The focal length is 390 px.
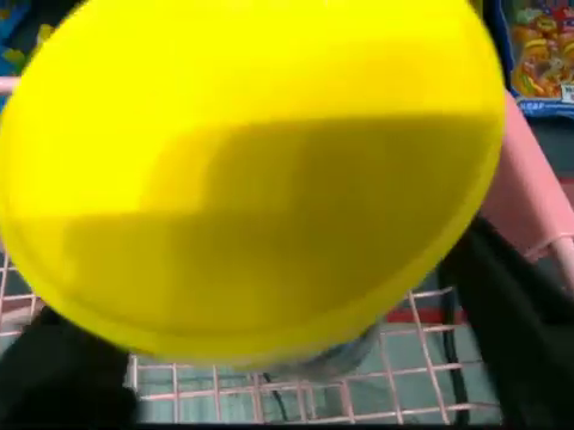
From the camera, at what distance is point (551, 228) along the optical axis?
136 mm

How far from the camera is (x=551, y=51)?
16.42 inches

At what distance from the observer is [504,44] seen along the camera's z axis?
0.433 metres

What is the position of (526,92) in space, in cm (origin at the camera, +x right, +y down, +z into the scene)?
(23.8, -12.2, 39.7)

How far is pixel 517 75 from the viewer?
0.406 metres

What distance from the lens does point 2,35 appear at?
0.405 meters

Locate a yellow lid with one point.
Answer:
(245, 179)

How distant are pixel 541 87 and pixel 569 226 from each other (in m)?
0.332

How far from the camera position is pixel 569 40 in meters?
0.425

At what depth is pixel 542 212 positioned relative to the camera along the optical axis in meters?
0.138

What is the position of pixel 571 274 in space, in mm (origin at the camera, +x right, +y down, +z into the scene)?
(95, 20, 133)

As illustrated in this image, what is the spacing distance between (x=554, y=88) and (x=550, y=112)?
1.03 inches

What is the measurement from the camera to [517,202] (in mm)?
148
